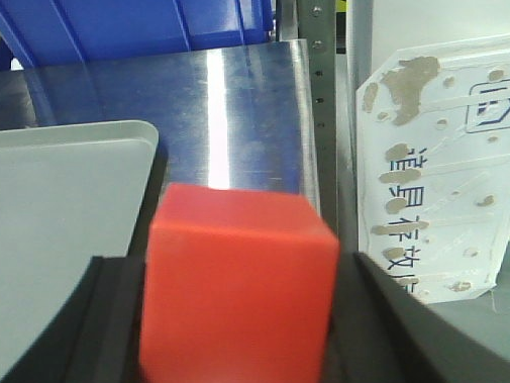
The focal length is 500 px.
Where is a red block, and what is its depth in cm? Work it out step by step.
Location: (241, 261)
Endpoints: (145, 289), (330, 306)
Size in the image = √((330 − 145)² + (306 − 289)²) = 186 px
True size ≈ 3.6 cm
Depth = focal length × true size ÷ size in the image = 500 × 3.6 ÷ 186 = 9.7 cm
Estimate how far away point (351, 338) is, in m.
0.096
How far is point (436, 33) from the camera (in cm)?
79.5
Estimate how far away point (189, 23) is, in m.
0.586
